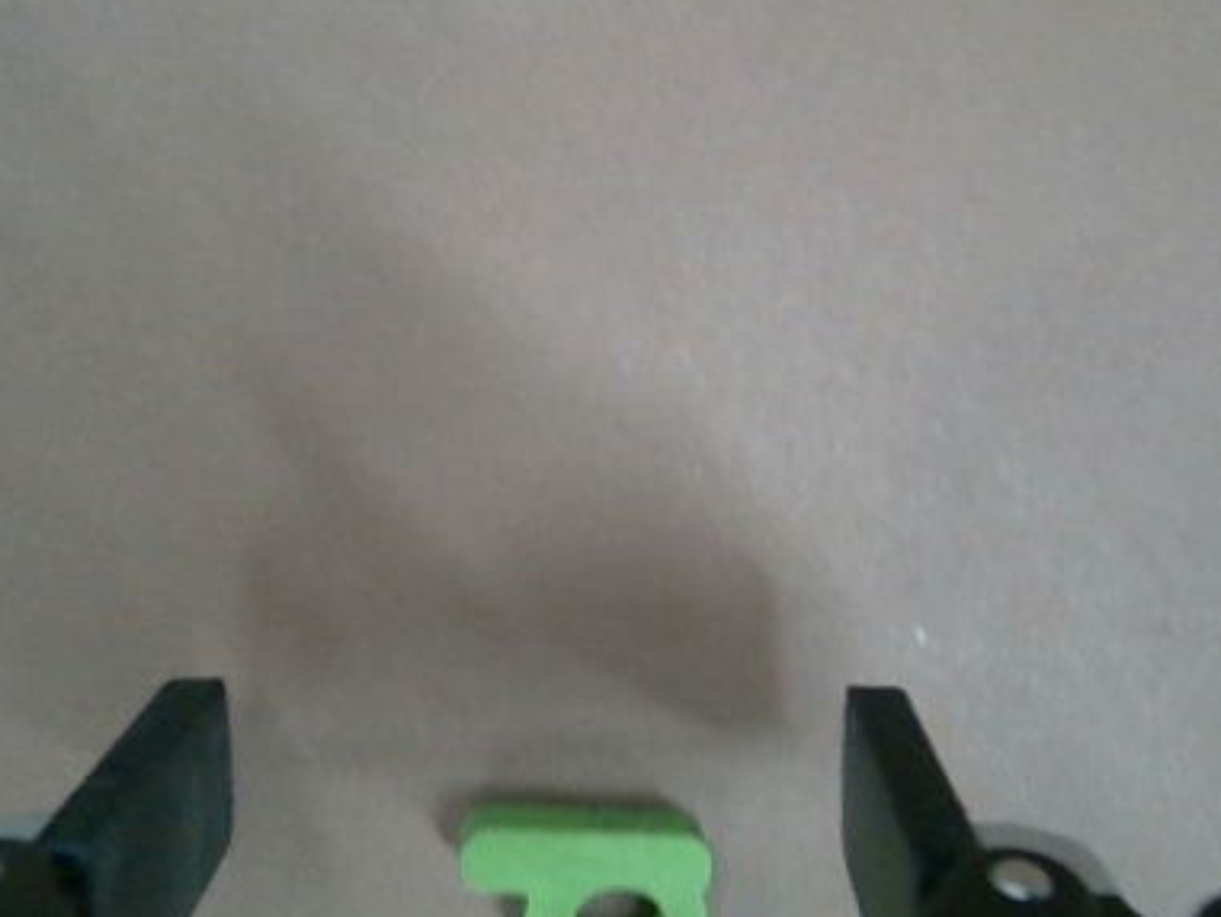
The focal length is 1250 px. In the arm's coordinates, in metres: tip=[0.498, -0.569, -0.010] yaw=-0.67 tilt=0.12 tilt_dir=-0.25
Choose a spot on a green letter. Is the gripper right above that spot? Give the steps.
Green letter: pixel (594, 905)
Where the gripper would land: (534, 772)
Gap right in the image ≈ 0.007 m
Gap up in the image ≈ -0.016 m
Image right, in the arm's axes = (cos(yaw), sin(yaw)) = (cos(-0.67), sin(-0.67)) = (0.784, -0.621)
Image up, in the arm's axes = (-sin(yaw), cos(yaw)) = (0.621, 0.784)
Move = gap right × image right + gap up × image up = 0.007 × (0.784, -0.621) + (-0.016) × (0.621, 0.784) = (-0.004, -0.017) m
Goal = tip + move = (0.498, -0.569) + (-0.004, -0.017) = (0.494, -0.586) m
Length of the move = √((-0.004)² + (-0.017)²) = 0.017 m
Lined up (within 0.02 m)? 0.017 < 0.02, so yes
